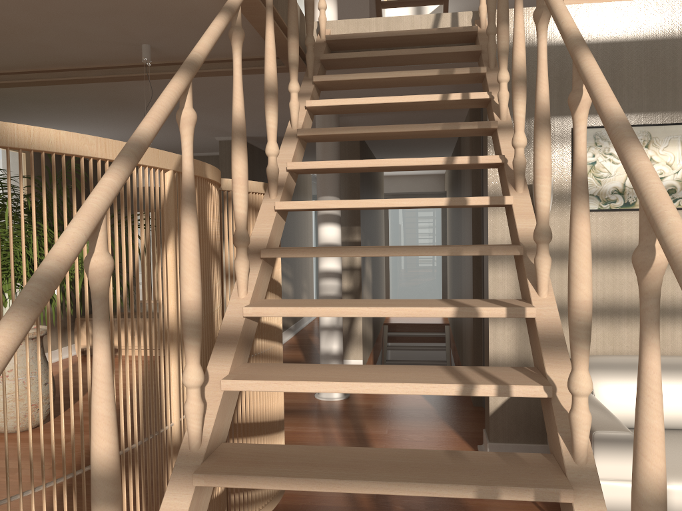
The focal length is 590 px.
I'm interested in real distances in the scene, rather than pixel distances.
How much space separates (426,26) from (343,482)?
2927 mm

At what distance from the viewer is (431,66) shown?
3.57 m

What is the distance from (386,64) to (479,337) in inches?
92.8

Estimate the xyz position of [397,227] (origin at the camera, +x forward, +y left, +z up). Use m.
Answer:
(10.53, -1.01, 0.50)

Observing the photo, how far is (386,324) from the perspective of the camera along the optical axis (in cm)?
909

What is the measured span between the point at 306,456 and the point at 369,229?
5436mm

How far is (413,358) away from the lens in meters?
11.0

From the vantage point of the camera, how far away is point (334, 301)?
1889 millimetres

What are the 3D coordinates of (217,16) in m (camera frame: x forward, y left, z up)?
(1.70, 0.35, 0.69)

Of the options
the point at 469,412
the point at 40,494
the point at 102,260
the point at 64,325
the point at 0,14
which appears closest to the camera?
the point at 102,260

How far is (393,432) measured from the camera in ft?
13.6

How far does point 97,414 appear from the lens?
1047 millimetres

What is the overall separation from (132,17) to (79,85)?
1201mm

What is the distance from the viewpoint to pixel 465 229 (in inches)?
214

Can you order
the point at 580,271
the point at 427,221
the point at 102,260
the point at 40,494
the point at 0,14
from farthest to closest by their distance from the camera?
the point at 427,221 > the point at 40,494 > the point at 0,14 > the point at 580,271 > the point at 102,260

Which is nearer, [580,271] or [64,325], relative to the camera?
[580,271]

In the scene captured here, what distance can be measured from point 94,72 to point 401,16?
196 centimetres

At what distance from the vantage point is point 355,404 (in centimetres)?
481

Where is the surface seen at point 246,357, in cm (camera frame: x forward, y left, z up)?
(182, 29, -32)

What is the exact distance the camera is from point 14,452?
12.7 ft

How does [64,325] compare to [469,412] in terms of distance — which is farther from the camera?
[64,325]

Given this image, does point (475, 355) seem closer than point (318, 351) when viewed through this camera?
Yes

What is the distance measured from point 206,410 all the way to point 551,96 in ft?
9.17
